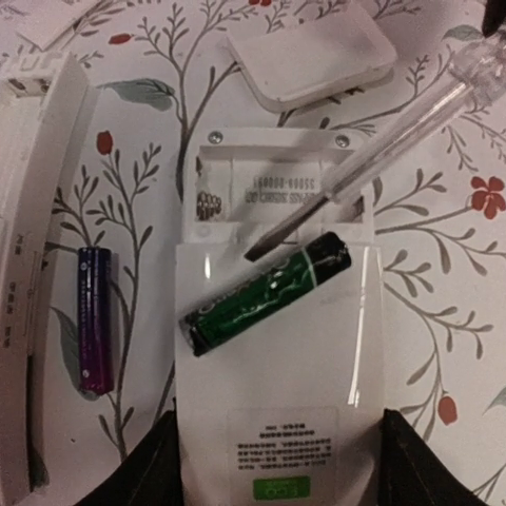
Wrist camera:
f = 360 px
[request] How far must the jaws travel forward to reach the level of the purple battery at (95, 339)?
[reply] roughly 0.3 inches
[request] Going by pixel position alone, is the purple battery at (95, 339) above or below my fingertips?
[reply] above
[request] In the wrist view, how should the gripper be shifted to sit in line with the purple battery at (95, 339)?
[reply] left 2.1 inches, then up 0.9 inches
